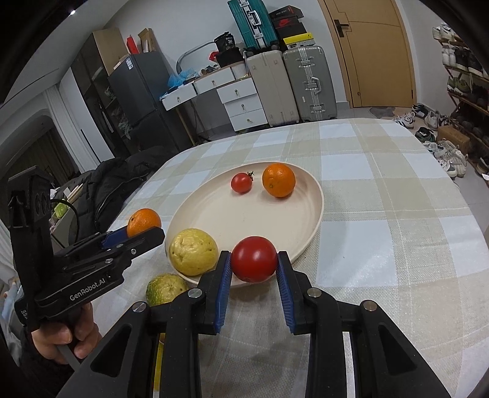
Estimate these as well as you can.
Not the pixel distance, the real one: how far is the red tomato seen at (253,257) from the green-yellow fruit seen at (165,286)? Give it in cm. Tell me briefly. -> About 9.5 cm.
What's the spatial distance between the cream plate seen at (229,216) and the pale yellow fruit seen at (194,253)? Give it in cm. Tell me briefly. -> The distance is about 9.7 cm.
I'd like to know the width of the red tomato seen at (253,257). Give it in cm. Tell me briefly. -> 2.8 cm or so.
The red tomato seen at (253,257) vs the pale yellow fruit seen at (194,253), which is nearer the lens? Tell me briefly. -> The red tomato is closer.
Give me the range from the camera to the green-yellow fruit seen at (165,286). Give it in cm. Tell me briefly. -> Approximately 14.3 cm.
